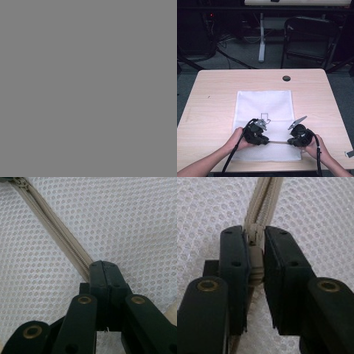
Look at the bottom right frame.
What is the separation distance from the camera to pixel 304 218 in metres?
0.14

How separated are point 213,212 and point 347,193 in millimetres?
84

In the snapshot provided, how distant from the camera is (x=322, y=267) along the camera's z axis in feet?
0.46

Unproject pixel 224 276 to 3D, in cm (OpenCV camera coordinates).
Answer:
(-1.3, 0.3, 7.8)

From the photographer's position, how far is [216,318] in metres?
0.06

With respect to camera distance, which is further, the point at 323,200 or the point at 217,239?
the point at 323,200

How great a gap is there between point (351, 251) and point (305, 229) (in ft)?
0.10

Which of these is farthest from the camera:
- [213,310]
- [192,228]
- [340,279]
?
[340,279]

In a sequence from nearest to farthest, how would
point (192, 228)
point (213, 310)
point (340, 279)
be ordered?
point (213, 310)
point (192, 228)
point (340, 279)

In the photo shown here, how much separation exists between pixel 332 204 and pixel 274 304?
0.09 meters

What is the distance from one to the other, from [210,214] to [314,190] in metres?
0.06

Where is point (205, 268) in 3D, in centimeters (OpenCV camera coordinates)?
(-2.2, 0.1, 9.2)

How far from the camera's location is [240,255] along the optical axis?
0.08 meters

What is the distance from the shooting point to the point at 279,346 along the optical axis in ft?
0.41

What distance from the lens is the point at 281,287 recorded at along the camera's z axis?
79 mm

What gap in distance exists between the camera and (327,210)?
0.15 meters

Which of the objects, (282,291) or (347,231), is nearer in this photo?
(282,291)

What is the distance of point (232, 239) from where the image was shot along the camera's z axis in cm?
9.5

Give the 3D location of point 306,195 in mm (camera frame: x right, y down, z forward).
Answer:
(23, -41, 147)

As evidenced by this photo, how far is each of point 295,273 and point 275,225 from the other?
53 mm

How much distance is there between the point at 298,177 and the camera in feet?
0.48
